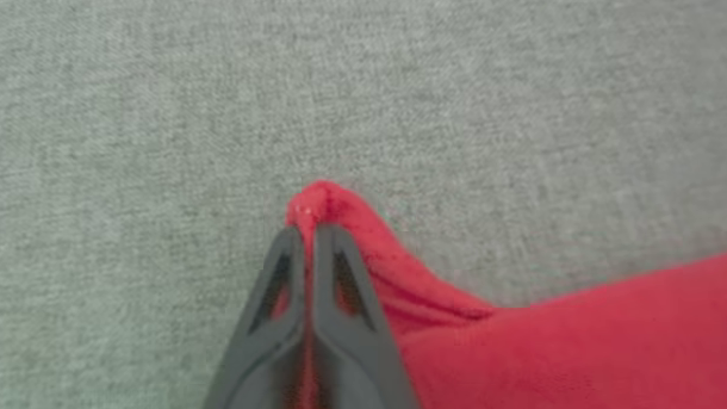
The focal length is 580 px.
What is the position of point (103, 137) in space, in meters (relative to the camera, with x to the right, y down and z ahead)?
(-0.052, -0.014, 0.111)

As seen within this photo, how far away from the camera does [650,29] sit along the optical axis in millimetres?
124

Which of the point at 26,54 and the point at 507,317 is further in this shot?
the point at 26,54

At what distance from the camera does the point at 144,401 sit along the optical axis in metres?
0.093

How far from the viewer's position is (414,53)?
12.0 cm

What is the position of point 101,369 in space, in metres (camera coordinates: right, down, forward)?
(-0.045, 0.029, 0.095)

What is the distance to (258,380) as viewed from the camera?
72mm

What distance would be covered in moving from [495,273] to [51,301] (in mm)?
80

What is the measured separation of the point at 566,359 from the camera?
97mm

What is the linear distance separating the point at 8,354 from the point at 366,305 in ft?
0.214

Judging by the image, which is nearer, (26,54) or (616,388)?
(616,388)

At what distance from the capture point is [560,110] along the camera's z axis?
11.5 cm

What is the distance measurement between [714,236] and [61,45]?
0.135m

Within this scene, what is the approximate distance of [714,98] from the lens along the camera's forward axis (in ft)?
0.386

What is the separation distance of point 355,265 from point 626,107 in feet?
0.207

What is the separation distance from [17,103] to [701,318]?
0.446ft

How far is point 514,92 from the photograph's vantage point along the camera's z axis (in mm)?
117

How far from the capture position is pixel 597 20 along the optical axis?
12.4 cm

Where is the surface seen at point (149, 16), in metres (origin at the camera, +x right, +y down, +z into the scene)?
(-0.047, -0.042, 0.124)
